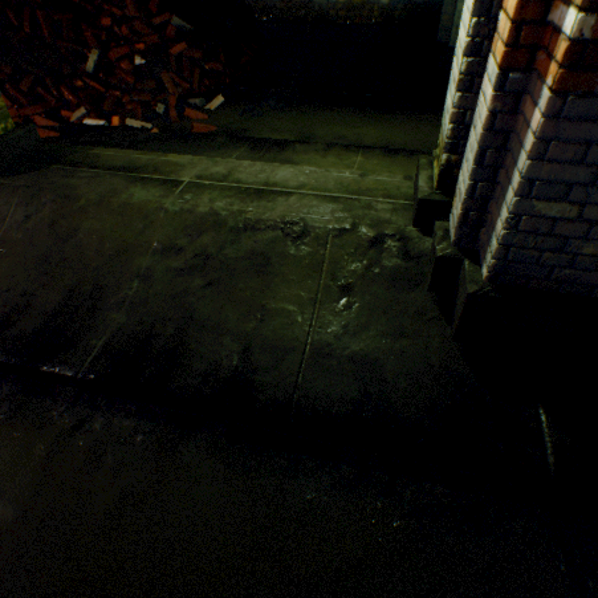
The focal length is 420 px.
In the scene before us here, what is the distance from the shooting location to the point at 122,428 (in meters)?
2.39

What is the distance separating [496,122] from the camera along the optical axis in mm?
1977

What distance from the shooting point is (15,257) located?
3.10 meters

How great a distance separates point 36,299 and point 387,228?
2.43 m

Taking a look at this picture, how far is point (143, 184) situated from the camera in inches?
131

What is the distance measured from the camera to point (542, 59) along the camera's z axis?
171cm

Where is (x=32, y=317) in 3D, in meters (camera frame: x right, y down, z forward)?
(-1.75, 0.11, 2.79)

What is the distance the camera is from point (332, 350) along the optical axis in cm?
254

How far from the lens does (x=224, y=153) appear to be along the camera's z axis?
14.3ft

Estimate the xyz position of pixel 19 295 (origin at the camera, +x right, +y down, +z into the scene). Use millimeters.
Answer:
(-1922, -38, 2912)

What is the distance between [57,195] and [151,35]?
3.98 meters

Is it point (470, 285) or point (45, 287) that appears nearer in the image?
point (470, 285)

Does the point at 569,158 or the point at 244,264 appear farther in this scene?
the point at 244,264

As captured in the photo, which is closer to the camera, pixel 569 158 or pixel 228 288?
pixel 569 158

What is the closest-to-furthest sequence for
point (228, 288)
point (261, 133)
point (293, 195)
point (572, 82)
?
point (572, 82)
point (228, 288)
point (293, 195)
point (261, 133)

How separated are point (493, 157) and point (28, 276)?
3.10 meters

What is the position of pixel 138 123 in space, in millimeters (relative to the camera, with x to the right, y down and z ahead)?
(-2062, -2255, 5237)

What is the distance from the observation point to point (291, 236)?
9.51 feet

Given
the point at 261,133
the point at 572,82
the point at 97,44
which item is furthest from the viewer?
the point at 97,44

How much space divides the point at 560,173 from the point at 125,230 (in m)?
2.73

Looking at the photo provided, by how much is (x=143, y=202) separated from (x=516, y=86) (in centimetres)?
253

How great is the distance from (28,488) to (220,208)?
77.4 inches

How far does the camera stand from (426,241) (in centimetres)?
276
